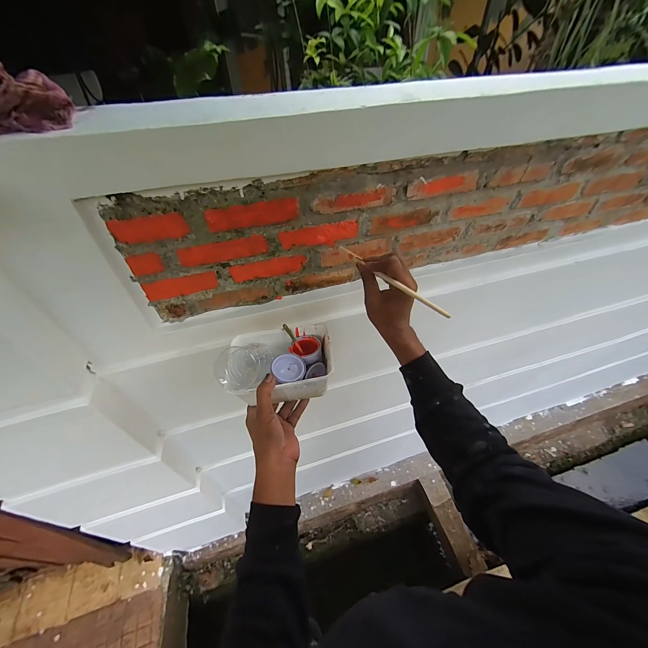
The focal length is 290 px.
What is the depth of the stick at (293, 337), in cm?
51.5
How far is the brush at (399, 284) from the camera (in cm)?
43.3
